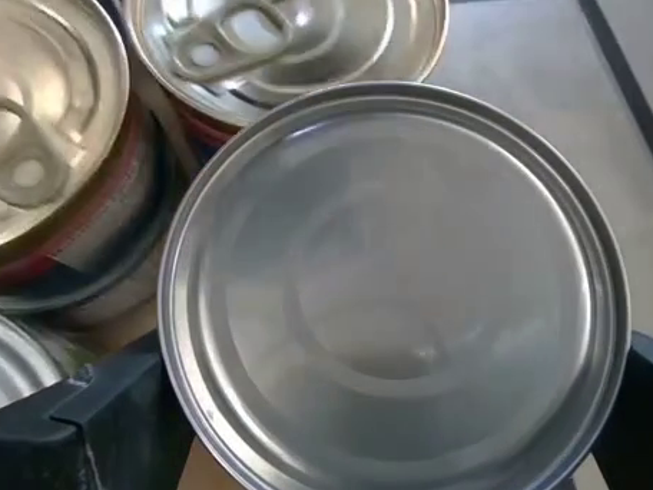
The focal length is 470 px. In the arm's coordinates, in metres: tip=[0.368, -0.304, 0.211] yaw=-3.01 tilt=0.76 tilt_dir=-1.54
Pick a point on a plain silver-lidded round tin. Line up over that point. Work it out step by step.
Plain silver-lidded round tin: pixel (393, 290)
Where the gripper would land: (395, 335)
Offset right in the picture: about -0.006 m
Offset up in the picture: about 0.002 m
Picture right, in the arm's axes = (cos(yaw), sin(yaw)) = (cos(-3.01), sin(-3.01)) = (-0.991, -0.131)
Picture up, in the arm's axes = (-sin(yaw), cos(yaw)) = (0.131, -0.991)
Move = offset right * picture right + offset up * picture up = -0.006 * (-0.991, -0.131) + 0.002 * (0.131, -0.991) = (0.006, -0.001) m
New position = tip + move = (0.368, -0.304) + (0.006, -0.001) = (0.374, -0.305) m
Length of the move = sqrt(0.006^2 + (-0.001)^2) = 0.006 m
Lined up before the move (within 0.02 m)? 0.006 < 0.02, so yes
